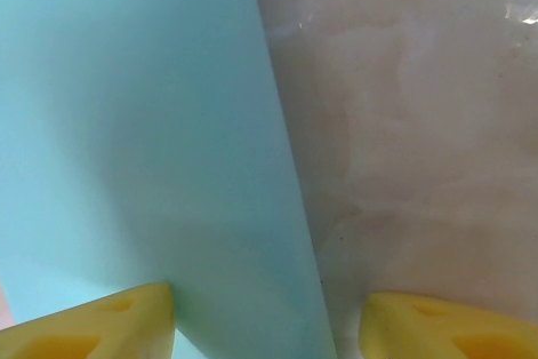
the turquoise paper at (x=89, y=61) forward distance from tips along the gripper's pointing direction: 1 cm
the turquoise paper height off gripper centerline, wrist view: Up: 5 cm
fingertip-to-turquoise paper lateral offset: Left: 3 cm
